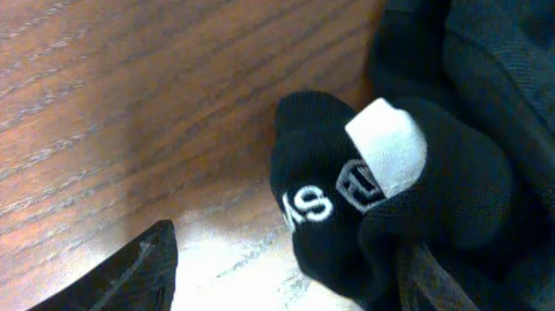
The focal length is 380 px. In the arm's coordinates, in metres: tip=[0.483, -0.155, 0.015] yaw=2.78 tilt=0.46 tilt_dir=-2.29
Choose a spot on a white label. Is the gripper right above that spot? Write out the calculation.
White label: pixel (388, 144)
Going straight down, the gripper lands at: (272, 224)
Offset right in the image: about 0.023 m
Offset up in the image: about 0.028 m
Image right, in the arm's axes = (cos(yaw), sin(yaw)) = (cos(2.78), sin(2.78)) = (-0.935, 0.354)
Image up, in the arm's axes = (-sin(yaw), cos(yaw)) = (-0.354, -0.935)
Move = offset right * image right + offset up * image up = 0.023 * (-0.935, 0.354) + 0.028 * (-0.354, -0.935) = (-0.031, -0.018) m
New position = tip + move = (0.483, -0.155) + (-0.031, -0.018) = (0.452, -0.173) m
Distance to move = sqrt((-0.031)^2 + (-0.018)^2) = 0.036 m
Lined up (within 0.02 m)? 0.036 >= 0.02, so no
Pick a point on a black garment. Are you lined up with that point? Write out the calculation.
Black garment: pixel (520, 60)
Going straight down, the gripper lands at: (272, 224)
Offset right in the image: about 0.056 m
Offset up in the image: about 0.049 m
Image right, in the arm's axes = (cos(yaw), sin(yaw)) = (cos(2.78), sin(2.78)) = (-0.935, 0.354)
Image up, in the arm's axes = (-sin(yaw), cos(yaw)) = (-0.354, -0.935)
Move = offset right * image right + offset up * image up = 0.056 * (-0.935, 0.354) + 0.049 * (-0.354, -0.935) = (-0.070, -0.026) m
New position = tip + move = (0.483, -0.155) + (-0.070, -0.026) = (0.413, -0.181) m
Distance to move = sqrt((-0.070)^2 + (-0.026)^2) = 0.075 m
Lined up (within 0.02 m)? 0.075 >= 0.02, so no
